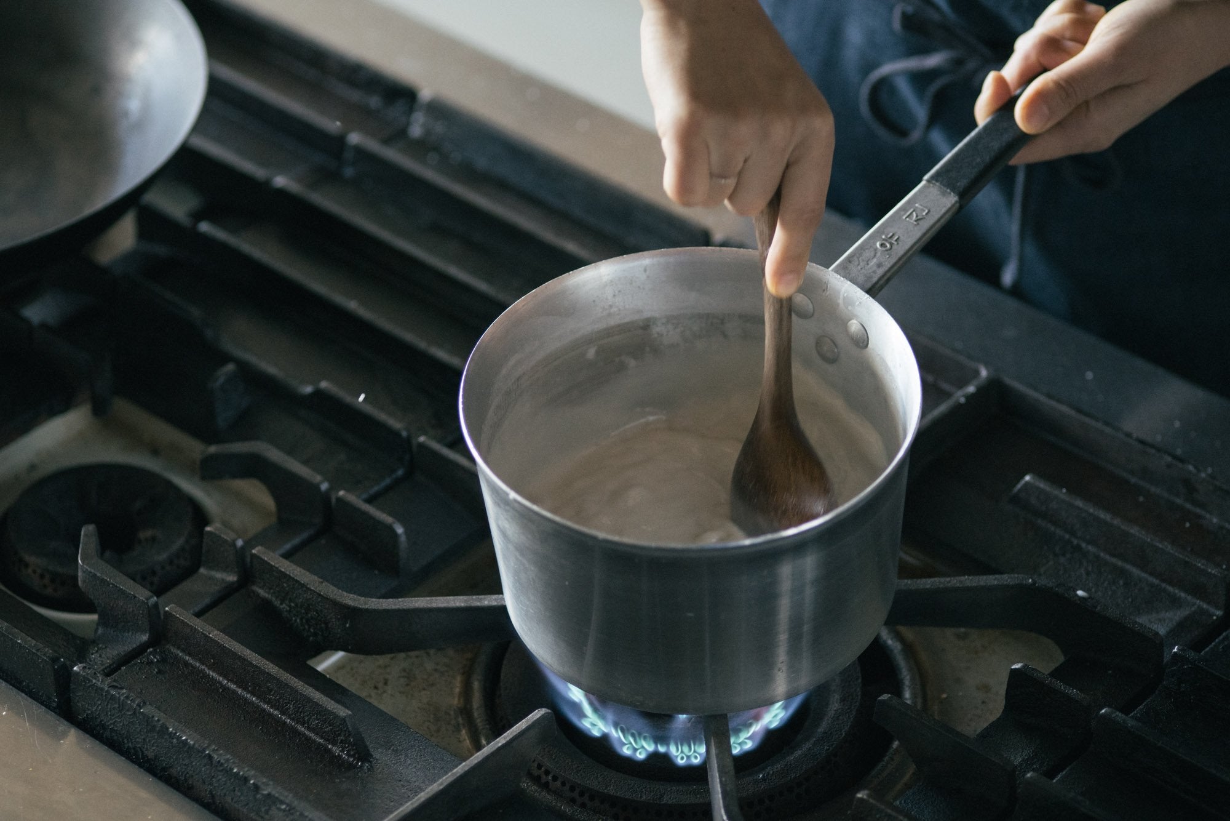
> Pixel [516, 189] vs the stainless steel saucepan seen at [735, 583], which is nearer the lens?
Looking at pixel [516, 189] and the stainless steel saucepan seen at [735, 583], the camera sits closer to the stainless steel saucepan seen at [735, 583].
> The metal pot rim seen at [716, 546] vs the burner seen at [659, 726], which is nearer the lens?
Looking at the metal pot rim seen at [716, 546] and the burner seen at [659, 726], the camera sits closer to the metal pot rim.
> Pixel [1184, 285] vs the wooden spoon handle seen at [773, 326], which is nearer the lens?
Looking at pixel [1184, 285] and the wooden spoon handle seen at [773, 326], the camera sits closer to the wooden spoon handle seen at [773, 326].
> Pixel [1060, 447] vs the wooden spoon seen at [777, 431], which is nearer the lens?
Looking at pixel [1060, 447] and the wooden spoon seen at [777, 431], the camera sits closer to the wooden spoon seen at [777, 431].
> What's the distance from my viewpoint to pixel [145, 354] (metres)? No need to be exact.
From the viewpoint of this photo, pixel [145, 354] is 1.05 metres away.
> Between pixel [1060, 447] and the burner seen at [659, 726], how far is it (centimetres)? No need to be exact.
distance from the burner seen at [659, 726] to pixel [1060, 447] is roughly 25 centimetres
